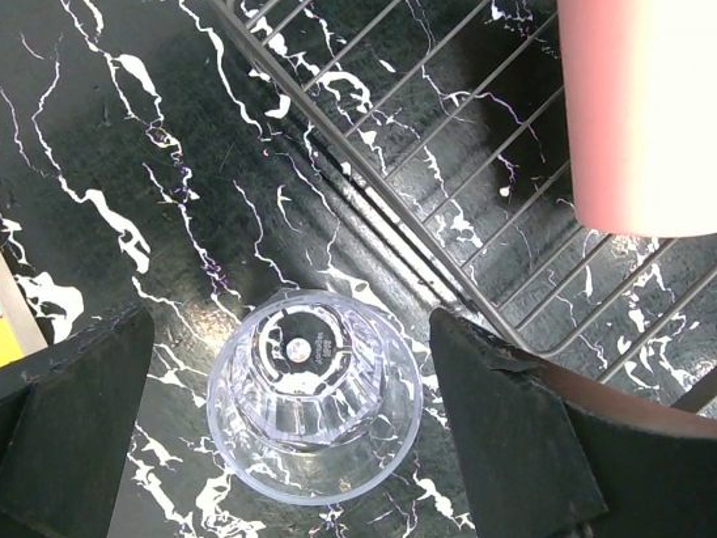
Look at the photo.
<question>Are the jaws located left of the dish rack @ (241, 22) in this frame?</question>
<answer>No.</answer>
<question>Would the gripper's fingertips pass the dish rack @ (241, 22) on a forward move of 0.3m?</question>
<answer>Yes.</answer>
